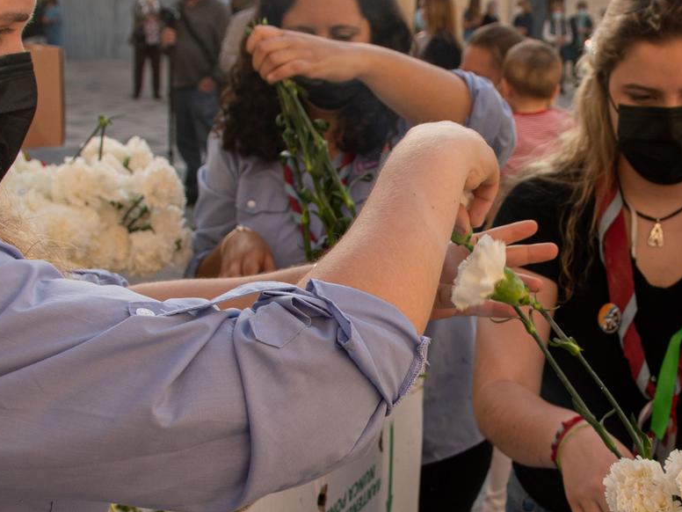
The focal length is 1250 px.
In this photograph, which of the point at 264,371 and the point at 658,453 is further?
the point at 658,453

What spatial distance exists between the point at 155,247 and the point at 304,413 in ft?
5.30

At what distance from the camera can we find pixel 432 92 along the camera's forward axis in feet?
8.16

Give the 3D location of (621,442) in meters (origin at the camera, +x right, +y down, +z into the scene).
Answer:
(0.45, 0.30, 1.96)

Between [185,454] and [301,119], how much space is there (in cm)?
136

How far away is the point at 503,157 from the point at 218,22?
303 inches

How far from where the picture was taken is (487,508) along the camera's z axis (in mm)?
4772

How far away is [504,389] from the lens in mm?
2025

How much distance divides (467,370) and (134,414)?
1932 millimetres

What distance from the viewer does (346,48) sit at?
2.27 m

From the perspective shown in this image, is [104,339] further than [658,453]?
No

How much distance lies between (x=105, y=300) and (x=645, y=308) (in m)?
1.31

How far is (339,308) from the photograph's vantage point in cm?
105

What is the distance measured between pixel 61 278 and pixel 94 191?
1.51 metres

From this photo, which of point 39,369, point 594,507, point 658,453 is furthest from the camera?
point 658,453

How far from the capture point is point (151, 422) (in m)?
0.96

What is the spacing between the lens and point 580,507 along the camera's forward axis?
168 cm

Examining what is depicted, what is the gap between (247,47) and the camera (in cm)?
230

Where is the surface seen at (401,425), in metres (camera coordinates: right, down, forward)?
(0.11, 0.32, 2.38)

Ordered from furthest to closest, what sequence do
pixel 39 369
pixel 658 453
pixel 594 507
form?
pixel 658 453 > pixel 594 507 > pixel 39 369

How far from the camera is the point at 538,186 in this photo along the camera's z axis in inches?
88.2

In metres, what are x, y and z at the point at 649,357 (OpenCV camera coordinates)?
(0.52, 0.17, 2.09)

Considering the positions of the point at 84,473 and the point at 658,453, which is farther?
the point at 658,453
